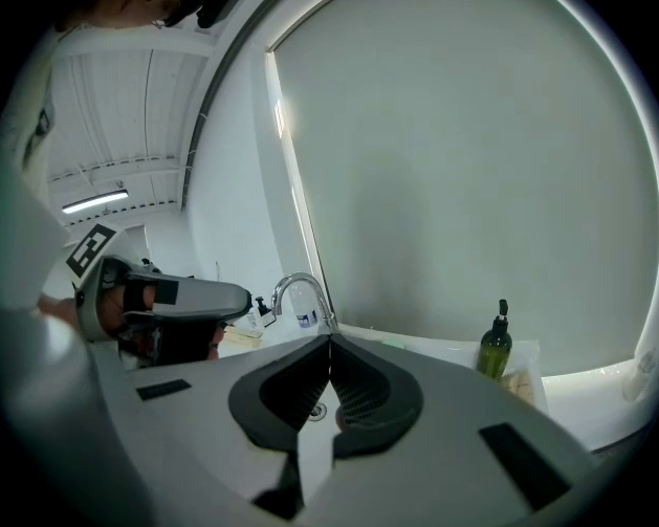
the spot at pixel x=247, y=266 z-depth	0.87 meters
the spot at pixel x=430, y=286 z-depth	0.48 meters
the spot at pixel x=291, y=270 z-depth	0.67 meters
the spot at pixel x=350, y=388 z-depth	0.08 meters
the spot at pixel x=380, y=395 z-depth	0.06 meters
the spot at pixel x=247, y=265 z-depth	0.86 meters
